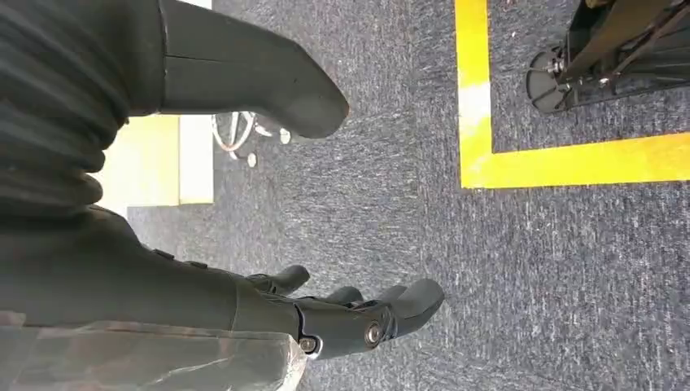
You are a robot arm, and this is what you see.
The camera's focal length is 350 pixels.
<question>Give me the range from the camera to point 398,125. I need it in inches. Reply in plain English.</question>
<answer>Seen from the camera, point 398,125 lies at a depth of 29.1 in.</answer>
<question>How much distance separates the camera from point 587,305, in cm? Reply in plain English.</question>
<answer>In this image, the depth of point 587,305 is roughly 52.2 cm.</answer>
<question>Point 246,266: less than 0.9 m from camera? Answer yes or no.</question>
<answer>no</answer>
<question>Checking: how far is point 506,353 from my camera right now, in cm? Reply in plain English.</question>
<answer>The depth of point 506,353 is 60.7 cm.</answer>
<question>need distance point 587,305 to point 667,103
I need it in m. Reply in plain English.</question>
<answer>Between point 587,305 and point 667,103, the distance is 0.298 m.</answer>
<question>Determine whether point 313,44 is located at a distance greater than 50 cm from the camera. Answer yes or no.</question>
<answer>yes</answer>
